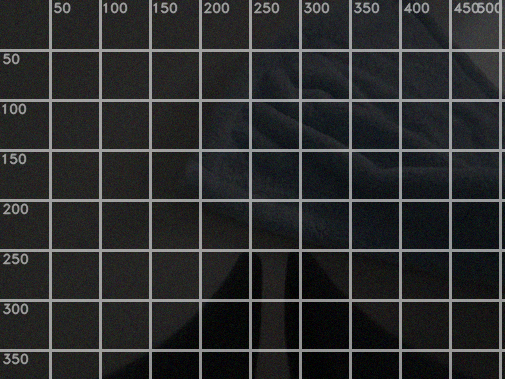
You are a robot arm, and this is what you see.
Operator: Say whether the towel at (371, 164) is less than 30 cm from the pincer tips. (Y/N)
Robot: Y
